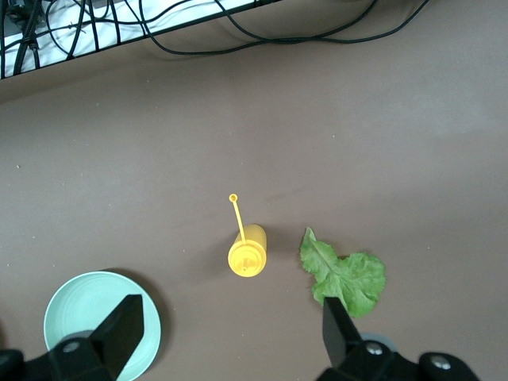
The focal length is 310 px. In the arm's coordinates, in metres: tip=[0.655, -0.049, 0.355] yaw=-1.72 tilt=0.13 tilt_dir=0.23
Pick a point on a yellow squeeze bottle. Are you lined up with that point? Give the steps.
Yellow squeeze bottle: at (248, 252)
Where the gripper would land: (255, 237)
Error right in the image ≈ -0.007 m
Error up in the image ≈ -0.012 m
Image right, in the arm's axes = (cos(yaw), sin(yaw)) = (cos(-1.72), sin(-1.72)) = (-0.149, -0.989)
Image up, in the arm's axes = (-sin(yaw), cos(yaw)) = (0.989, -0.149)
Move = error right × image right + error up × image up = -0.007 × (-0.149, -0.989) + (-0.012) × (0.989, -0.149) = (-0.011, 0.009) m
Target = tip + move = (0.655, -0.049) + (-0.011, 0.009) = (0.644, -0.040) m
Distance to move = √((-0.011)² + 0.009²) = 0.014 m
Lined up (within 0.02 m)? 0.014 < 0.02, so yes
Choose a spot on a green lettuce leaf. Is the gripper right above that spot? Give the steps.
Green lettuce leaf: at (355, 279)
Where the gripper would land: (255, 237)
Error right in the image ≈ 0.159 m
Error up in the image ≈ -0.087 m
Image right, in the arm's axes = (cos(yaw), sin(yaw)) = (cos(-1.72), sin(-1.72)) = (-0.149, -0.989)
Image up, in the arm's axes = (-sin(yaw), cos(yaw)) = (0.989, -0.149)
Move = error right × image right + error up × image up = 0.159 × (-0.149, -0.989) + (-0.087) × (0.989, -0.149) = (-0.110, -0.144) m
Target = tip + move = (0.655, -0.049) + (-0.110, -0.144) = (0.545, -0.193) m
Distance to move = √((-0.110)² + (-0.144)²) = 0.181 m
Lined up (within 0.02 m)? 0.181 ≥ 0.02, so no
